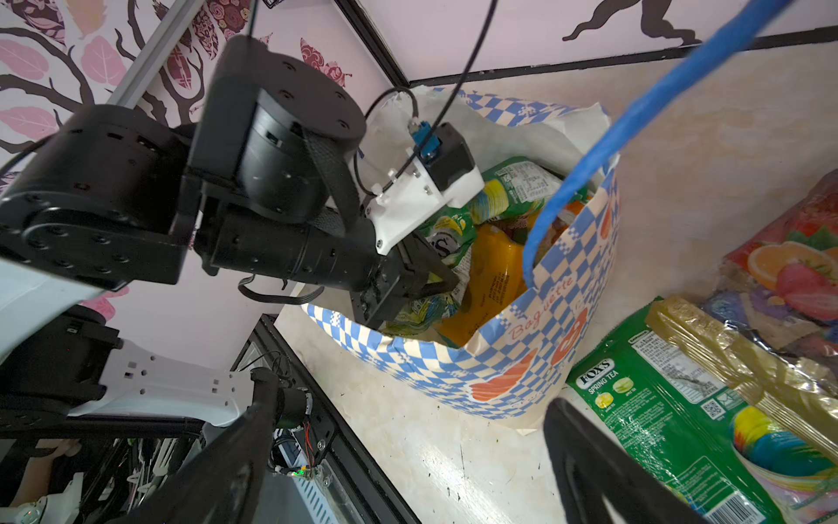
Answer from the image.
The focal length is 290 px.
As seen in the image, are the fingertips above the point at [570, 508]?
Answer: Yes.
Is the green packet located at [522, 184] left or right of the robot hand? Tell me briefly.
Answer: Right, as far as I can tell.
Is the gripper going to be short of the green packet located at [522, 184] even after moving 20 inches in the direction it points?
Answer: No
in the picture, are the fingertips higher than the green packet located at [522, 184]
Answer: No.
